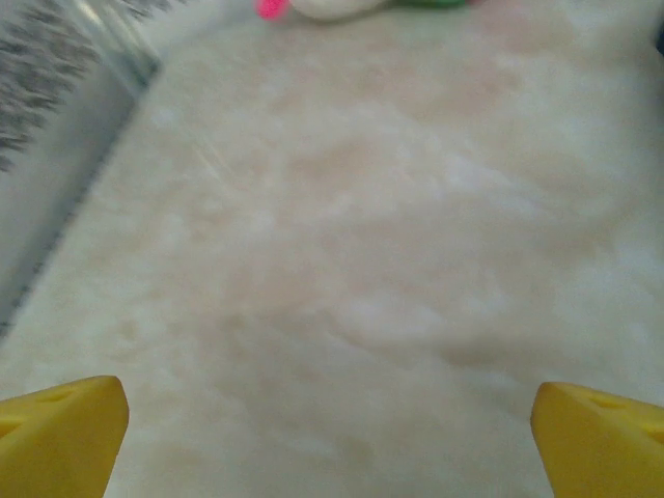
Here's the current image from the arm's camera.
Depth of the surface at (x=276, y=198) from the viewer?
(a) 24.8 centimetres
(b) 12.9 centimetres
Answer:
(a) 24.8 centimetres
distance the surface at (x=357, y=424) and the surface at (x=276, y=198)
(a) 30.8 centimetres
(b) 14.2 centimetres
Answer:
(b) 14.2 centimetres
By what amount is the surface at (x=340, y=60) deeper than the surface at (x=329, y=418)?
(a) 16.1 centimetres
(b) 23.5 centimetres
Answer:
(a) 16.1 centimetres
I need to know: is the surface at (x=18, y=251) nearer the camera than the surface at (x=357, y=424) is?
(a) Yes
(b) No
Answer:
(b) No
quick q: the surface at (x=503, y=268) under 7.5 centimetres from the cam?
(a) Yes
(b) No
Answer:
(b) No
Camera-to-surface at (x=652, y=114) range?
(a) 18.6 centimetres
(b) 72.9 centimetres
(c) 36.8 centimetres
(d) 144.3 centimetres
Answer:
(a) 18.6 centimetres
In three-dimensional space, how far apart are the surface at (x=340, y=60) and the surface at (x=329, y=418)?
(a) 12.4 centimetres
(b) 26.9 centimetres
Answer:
(b) 26.9 centimetres
